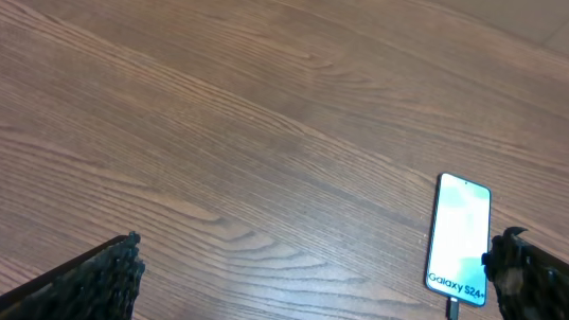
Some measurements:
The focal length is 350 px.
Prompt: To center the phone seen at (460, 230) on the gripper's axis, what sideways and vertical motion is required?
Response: You'd move 20.1 cm right and 23.5 cm down.

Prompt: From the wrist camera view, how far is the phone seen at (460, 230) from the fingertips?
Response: 41.2 cm away.

